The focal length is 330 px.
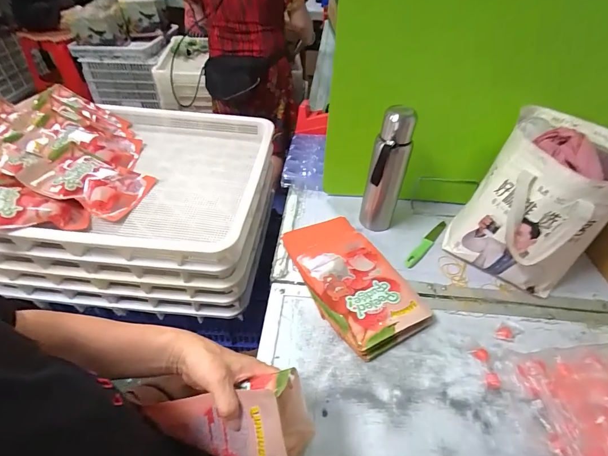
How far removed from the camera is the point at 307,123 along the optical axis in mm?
1012

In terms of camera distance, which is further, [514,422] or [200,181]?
[200,181]

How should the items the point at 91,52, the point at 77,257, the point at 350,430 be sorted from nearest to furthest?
1. the point at 350,430
2. the point at 77,257
3. the point at 91,52

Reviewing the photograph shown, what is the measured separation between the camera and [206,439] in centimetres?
38.3

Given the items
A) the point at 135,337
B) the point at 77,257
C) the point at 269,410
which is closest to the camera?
the point at 269,410

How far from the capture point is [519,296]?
64.8 cm

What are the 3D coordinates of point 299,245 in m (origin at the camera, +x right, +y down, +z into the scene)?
(-0.008, 0.038, 0.718)

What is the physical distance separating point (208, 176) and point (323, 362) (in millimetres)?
536

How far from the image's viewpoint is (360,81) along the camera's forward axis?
773mm

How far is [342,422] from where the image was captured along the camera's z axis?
19.48 inches

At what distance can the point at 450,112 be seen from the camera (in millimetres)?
695

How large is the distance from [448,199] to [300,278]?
0.443m

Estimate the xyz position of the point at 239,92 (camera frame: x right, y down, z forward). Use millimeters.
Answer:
(-236, -502, 1218)

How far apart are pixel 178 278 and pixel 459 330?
570 millimetres

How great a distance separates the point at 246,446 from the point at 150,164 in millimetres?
704

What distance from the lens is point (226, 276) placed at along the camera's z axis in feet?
2.383

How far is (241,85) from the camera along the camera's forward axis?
123.1 centimetres

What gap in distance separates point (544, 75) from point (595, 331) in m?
0.488

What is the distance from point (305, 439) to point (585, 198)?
1.715ft

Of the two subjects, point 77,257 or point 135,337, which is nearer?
point 135,337

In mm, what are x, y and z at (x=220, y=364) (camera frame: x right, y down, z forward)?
(-96, 157, 391)

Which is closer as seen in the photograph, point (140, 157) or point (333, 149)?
point (140, 157)

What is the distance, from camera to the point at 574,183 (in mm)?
474
